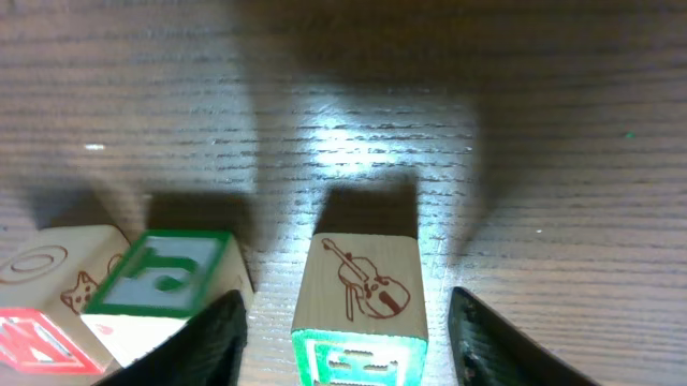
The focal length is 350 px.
[request] From the camera's point of view, is pixel [105, 241] or pixel [581, 52] farther away?
[reply] Pixel [105, 241].
[request] Depth estimate for pixel [361, 59], please.
[reply] Approx. 3 inches.
[request] Pixel [580, 324] is how far from the camera?
[reply] Approx. 4 inches.
[request] Is pixel [329, 53] more than 7 inches from where the picture was taken? Yes or no?
[reply] No.
[request] If I drew a straight line from pixel [137, 205] to pixel [329, 53], how long would it be?
[reply] Approx. 3 inches.
